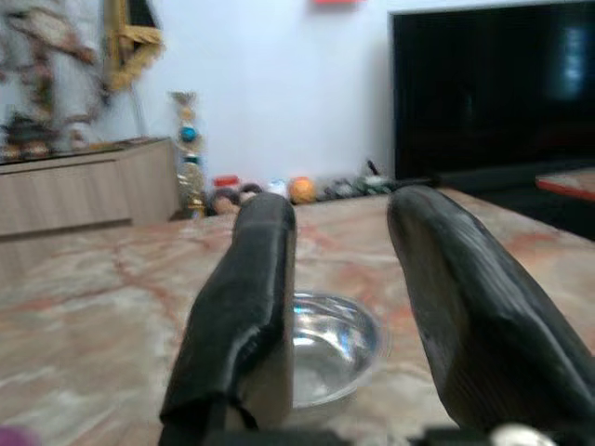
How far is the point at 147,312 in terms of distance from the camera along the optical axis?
45.5 centimetres

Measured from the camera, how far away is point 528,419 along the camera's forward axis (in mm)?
64

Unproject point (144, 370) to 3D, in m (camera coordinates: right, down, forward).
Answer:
(-0.142, 0.139, 0.343)

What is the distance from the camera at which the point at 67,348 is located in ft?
1.269

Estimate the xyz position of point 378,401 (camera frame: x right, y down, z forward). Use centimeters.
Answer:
(6.1, 13.8, 28.2)

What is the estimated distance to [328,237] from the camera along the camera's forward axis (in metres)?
0.699

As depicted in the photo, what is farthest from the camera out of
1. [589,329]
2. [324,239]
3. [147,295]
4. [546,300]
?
[324,239]

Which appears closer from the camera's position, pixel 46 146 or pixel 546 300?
pixel 546 300

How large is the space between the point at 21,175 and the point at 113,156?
206 millimetres

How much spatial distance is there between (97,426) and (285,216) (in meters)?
0.290

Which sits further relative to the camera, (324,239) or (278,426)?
(324,239)

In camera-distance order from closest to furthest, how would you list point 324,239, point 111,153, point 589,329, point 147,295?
point 589,329 → point 147,295 → point 324,239 → point 111,153

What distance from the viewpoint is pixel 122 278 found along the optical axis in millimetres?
573

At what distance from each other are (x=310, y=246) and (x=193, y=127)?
97.0 cm

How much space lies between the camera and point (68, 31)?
1135mm

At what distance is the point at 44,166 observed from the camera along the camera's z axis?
2.781 feet

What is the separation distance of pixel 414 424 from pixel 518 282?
0.792 ft

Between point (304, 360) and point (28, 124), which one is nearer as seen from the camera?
point (304, 360)

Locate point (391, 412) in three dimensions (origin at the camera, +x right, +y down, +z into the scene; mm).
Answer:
(69, 141, 273)

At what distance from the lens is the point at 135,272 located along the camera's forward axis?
590 millimetres

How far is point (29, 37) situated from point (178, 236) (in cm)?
85.8

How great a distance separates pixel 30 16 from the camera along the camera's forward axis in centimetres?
108.1

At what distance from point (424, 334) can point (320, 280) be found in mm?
432
